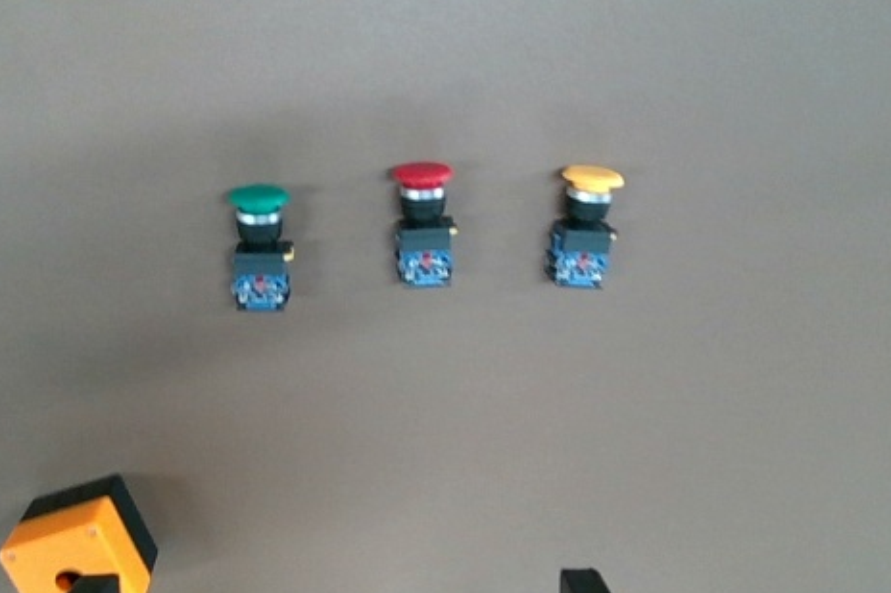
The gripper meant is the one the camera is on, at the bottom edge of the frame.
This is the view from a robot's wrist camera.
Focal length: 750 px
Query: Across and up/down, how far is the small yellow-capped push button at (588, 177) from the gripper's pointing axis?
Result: Right by 14.3 cm and up by 11.1 cm.
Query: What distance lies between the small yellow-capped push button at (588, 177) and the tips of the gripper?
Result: 37.8 cm.
